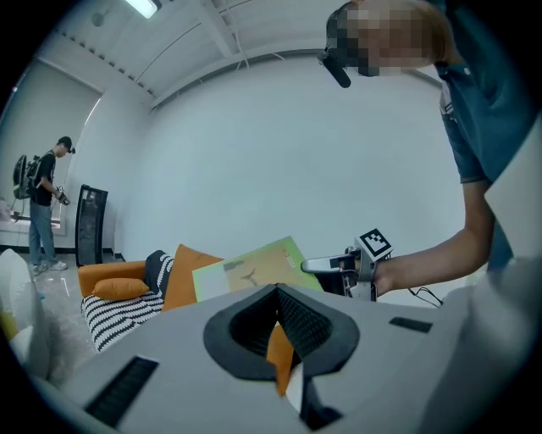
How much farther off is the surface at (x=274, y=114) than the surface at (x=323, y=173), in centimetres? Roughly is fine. 12 centimeters
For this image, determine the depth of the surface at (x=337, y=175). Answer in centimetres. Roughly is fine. 57 centimeters
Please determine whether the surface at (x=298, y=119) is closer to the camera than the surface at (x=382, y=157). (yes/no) no
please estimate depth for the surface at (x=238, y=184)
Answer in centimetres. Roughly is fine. 73 centimeters
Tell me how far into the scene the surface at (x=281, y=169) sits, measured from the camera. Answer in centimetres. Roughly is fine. 65 centimeters
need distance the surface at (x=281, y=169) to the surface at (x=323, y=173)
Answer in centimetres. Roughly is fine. 22 centimeters
